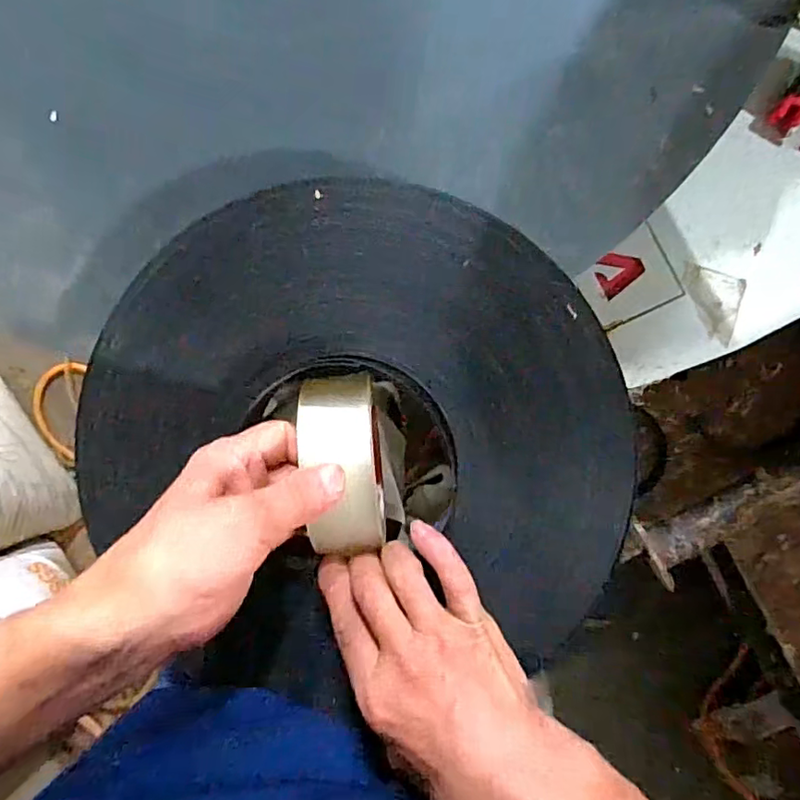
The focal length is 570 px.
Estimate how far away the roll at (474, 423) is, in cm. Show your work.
Endpoints: (75, 447), (636, 447)
Actual size ≈ 34.3 cm
Apparent size = 636 - 75 = 561 px
Depth = focal length × actual size / apparent size = 570 × 34.3 / 561 = 34.9 cm
